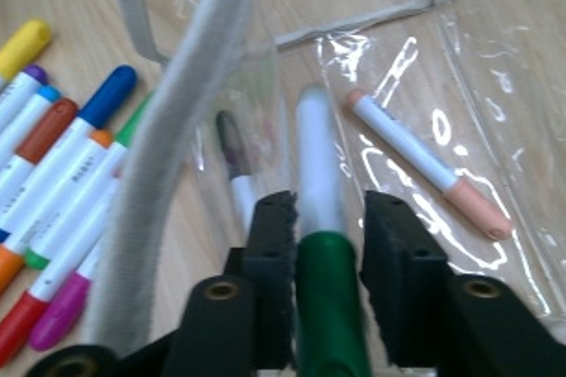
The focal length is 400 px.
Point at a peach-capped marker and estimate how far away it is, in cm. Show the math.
Pixel: (481, 211)
Endpoints: (350, 92), (508, 235)
Span in pixels = √((508 − 350)² + (235 − 92)²) = 213 px
Actual span ≈ 13.6 cm
Distance from the camera = focal length × actual span ÷ span in pixels = 400 × 13.6 ÷ 213 = 25.5 cm
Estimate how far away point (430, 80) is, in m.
0.282
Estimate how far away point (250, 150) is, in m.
0.266
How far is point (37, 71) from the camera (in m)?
0.261
